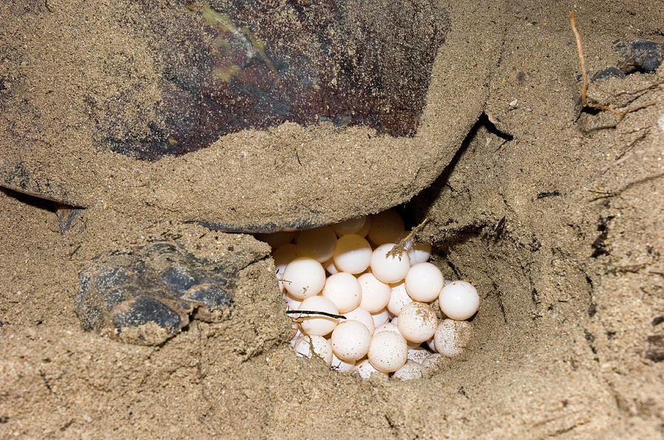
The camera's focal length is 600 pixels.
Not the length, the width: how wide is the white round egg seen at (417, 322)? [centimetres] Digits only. 4.5
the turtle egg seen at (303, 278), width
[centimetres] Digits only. 4.6
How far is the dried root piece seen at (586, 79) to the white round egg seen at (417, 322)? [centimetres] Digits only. 30.9
